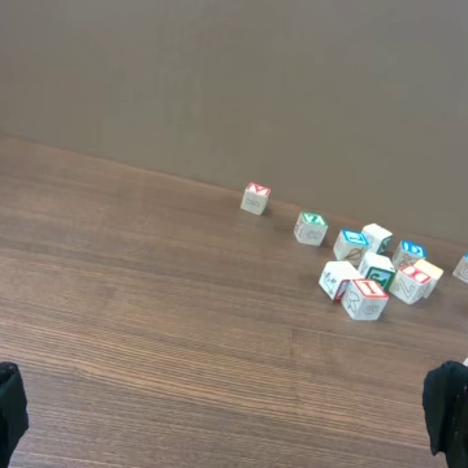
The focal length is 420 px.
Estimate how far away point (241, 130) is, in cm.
59.0
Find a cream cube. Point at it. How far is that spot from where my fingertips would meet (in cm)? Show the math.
Where the fingertips would meet: pixel (229, 384), depth ~ 9.5 cm
Cream cube: pixel (339, 273), depth ~ 44.1 cm
Forward = object depth - fingertip depth = 44.1 - 9.5 = 34.6 cm
Right of the fingertips ~ 11.2 cm
Down from the fingertips ~ 0.6 cm
Straight-line distance = sqrt(forward**2 + right**2 + down**2) = sqrt(34.6**2 + 11.2**2 + 0.6**2) = 36.4 cm
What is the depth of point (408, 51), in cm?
53.2
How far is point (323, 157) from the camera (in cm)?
60.5
